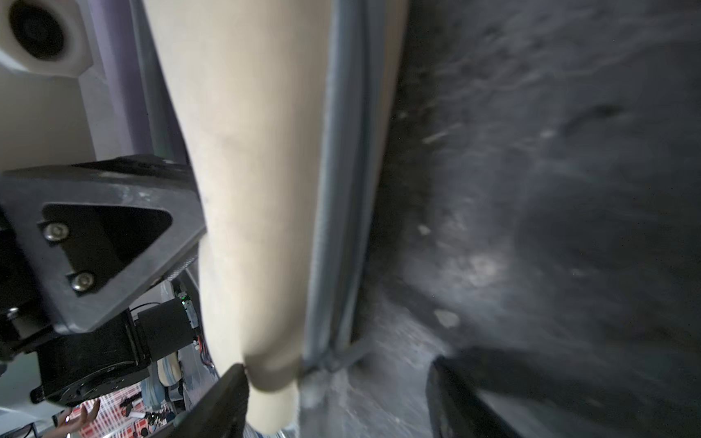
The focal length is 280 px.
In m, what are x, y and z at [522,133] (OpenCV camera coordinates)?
(0.038, -0.018, 0.063)

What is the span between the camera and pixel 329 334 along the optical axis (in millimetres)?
94

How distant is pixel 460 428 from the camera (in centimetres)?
7.2

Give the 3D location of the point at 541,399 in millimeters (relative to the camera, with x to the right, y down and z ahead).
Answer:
(50, 44, 73)

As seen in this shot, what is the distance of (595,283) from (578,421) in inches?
1.34

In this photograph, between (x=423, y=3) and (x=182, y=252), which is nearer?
(x=423, y=3)

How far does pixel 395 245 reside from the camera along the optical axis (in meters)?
0.097

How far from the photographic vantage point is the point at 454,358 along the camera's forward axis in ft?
0.297

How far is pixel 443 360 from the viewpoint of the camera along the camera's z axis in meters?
0.093

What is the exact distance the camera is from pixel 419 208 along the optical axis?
0.087 meters

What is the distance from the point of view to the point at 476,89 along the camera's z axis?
67mm

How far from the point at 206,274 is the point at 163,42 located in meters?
0.079

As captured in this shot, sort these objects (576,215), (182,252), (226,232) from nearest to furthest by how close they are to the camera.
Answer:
(576,215), (226,232), (182,252)

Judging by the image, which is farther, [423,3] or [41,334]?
[41,334]

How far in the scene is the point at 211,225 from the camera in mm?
86

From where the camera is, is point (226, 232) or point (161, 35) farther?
point (226, 232)

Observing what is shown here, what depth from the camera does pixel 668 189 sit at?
0.163ft

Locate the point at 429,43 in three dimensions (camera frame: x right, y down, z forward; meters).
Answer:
(0.020, -0.043, 0.072)

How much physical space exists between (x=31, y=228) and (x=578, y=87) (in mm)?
175

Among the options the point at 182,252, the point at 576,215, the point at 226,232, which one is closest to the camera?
the point at 576,215

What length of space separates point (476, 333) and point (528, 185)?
0.043m

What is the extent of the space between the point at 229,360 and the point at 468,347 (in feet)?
0.294
